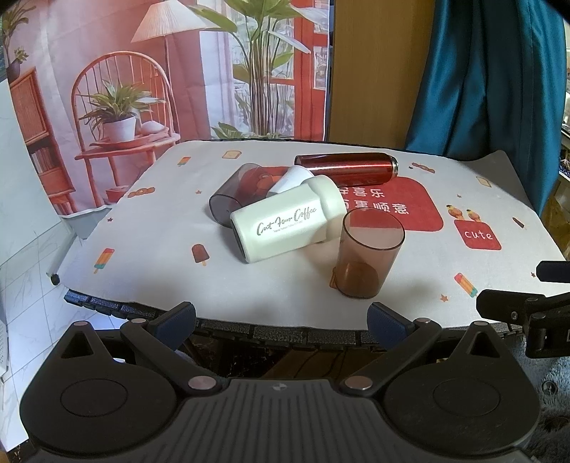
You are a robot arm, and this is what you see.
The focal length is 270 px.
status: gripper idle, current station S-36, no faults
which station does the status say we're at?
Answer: the status says the current station is S-36.
Compute the norm of the vector from the spot at pixel column 443, row 383 to the red metal flask at pixel column 347, row 167.
Answer: 44.3 centimetres
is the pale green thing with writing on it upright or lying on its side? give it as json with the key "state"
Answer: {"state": "lying on its side"}
I want to know how far the point at pixel column 150, row 249 is from the printed backdrop at pixel column 143, row 71.
Answer: 65.3 centimetres
ok so the printed backdrop at pixel column 143, row 71 and the point at pixel column 150, row 249, which one is further away from the camera in this shot
Answer: the printed backdrop
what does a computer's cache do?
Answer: it keeps recently or often used data close by so it can be fetched faster.
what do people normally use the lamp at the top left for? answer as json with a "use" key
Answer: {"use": "lighting up a room"}
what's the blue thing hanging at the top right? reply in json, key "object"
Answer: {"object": "curtain"}
